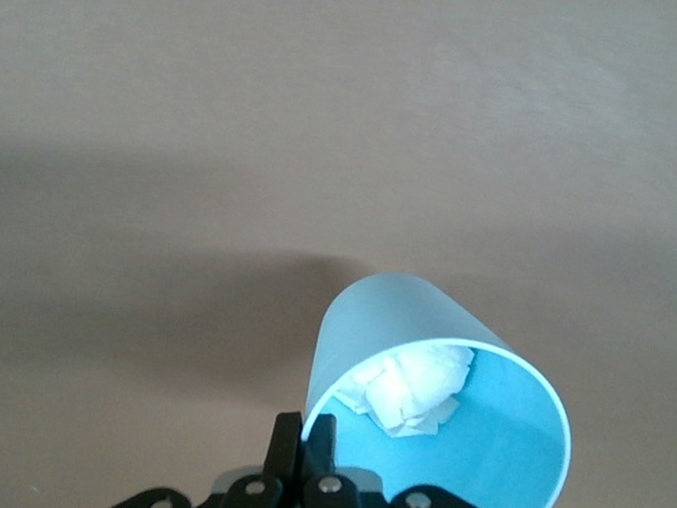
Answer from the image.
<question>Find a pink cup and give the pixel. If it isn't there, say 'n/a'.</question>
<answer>n/a</answer>
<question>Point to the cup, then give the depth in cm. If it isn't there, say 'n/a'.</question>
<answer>(437, 396), 21.0 cm</answer>
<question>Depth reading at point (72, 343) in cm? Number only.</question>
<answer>27.2</answer>
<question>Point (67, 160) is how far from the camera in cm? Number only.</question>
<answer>25.2</answer>
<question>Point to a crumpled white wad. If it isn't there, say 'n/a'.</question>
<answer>(408, 387)</answer>
